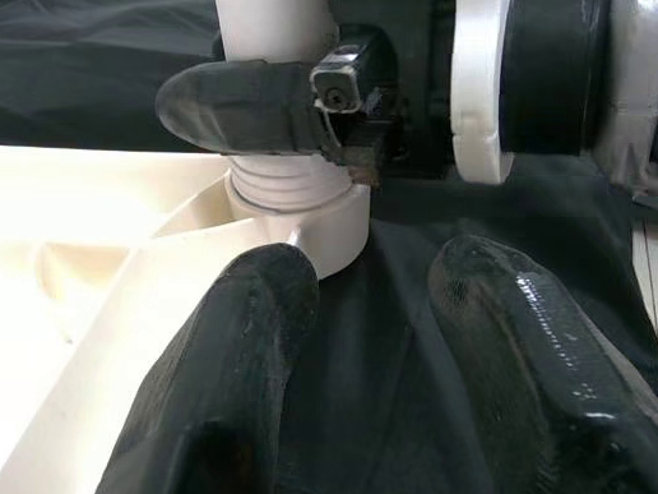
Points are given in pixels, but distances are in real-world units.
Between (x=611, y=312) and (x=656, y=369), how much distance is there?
0.029 m

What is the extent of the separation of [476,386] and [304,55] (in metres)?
0.115

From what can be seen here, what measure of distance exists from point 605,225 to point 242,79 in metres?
0.197

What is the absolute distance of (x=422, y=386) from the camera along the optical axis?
0.195m

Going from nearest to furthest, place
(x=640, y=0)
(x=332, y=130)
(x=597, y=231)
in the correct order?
1. (x=640, y=0)
2. (x=332, y=130)
3. (x=597, y=231)

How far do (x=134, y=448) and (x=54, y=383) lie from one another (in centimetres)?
9.7

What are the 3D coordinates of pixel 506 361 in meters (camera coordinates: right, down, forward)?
(0.023, 0.015, 0.067)

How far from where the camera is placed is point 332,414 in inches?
7.40

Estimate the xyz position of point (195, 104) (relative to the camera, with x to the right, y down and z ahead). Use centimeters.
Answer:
(-4.0, -4.3, 15.6)

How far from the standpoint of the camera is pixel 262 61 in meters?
0.153

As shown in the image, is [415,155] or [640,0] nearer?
[640,0]

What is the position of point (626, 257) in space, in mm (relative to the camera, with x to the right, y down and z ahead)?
(141, 5, 243)

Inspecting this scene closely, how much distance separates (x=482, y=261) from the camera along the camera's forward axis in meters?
0.082

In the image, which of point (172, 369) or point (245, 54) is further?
point (245, 54)

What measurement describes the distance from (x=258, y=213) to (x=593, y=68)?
0.131 metres

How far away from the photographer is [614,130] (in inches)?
4.35

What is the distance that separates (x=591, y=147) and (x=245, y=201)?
0.424 ft

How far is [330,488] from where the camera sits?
0.554 ft

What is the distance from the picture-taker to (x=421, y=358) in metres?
0.204

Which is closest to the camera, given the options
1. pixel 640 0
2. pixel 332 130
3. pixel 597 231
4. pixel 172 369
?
pixel 172 369

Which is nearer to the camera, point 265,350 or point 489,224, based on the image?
point 265,350

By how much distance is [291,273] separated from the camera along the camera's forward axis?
0.088 metres

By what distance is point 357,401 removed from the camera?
191 millimetres
